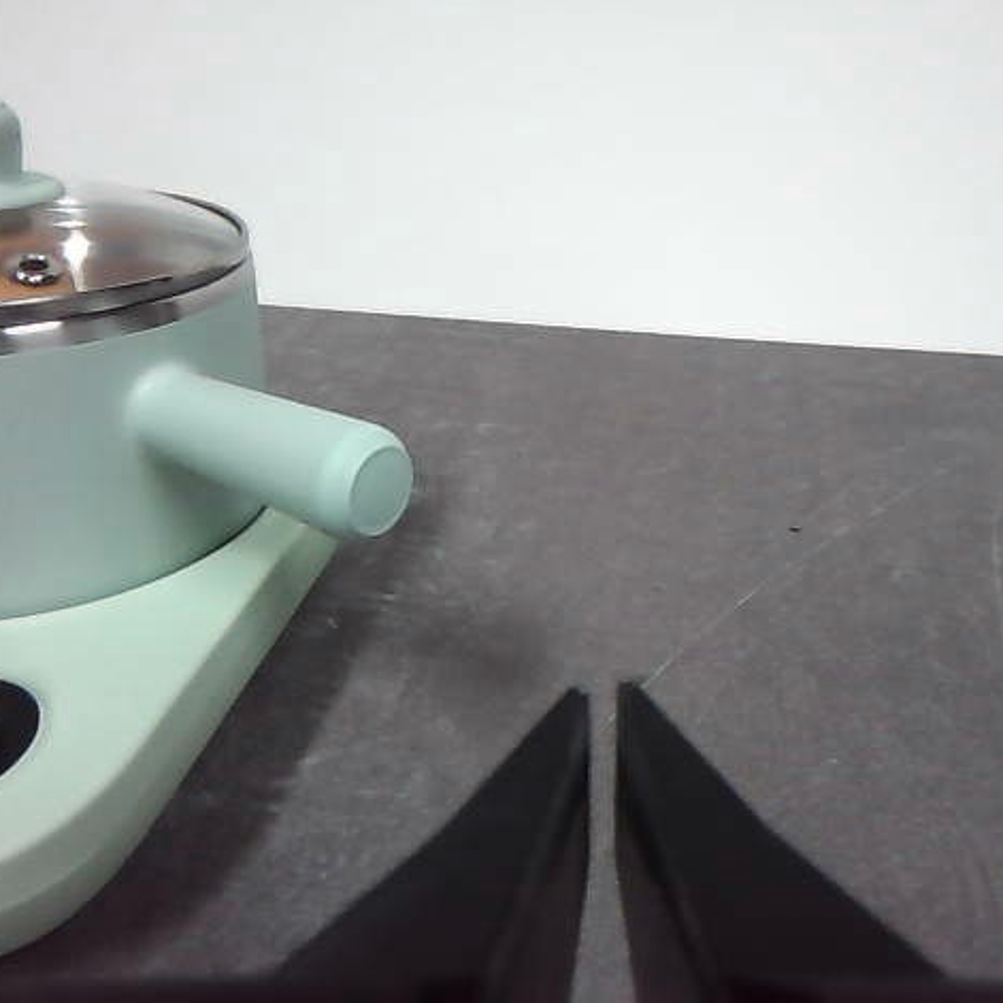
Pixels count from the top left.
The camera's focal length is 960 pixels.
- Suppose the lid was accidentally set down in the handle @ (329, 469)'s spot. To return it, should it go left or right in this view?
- Left.
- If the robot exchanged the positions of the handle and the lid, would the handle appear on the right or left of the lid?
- Left.
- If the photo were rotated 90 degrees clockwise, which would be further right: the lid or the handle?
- The lid.
